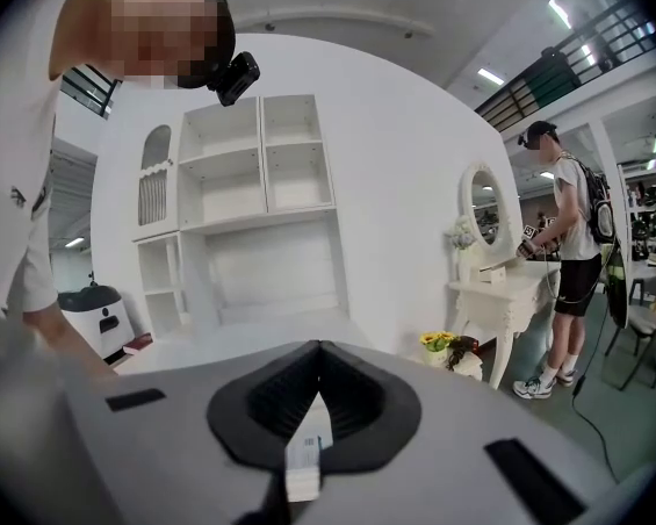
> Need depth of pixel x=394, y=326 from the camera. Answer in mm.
From where the picture was taken, pixel x=394, y=326 is about 1030 mm away.
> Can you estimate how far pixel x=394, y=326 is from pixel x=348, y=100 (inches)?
The direct distance between pixel x=348, y=100 and pixel x=394, y=326 works out to 59.3 in.
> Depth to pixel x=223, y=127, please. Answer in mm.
Pixel x=223, y=127 appears at a camera distance of 760 mm.
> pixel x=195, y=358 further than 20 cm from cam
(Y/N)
Y
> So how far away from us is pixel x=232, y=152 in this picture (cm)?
The range from the camera to pixel x=232, y=152 is 64.2 cm.
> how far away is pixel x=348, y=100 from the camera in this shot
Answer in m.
The z-distance from the camera to pixel x=348, y=100 is 0.901 m.
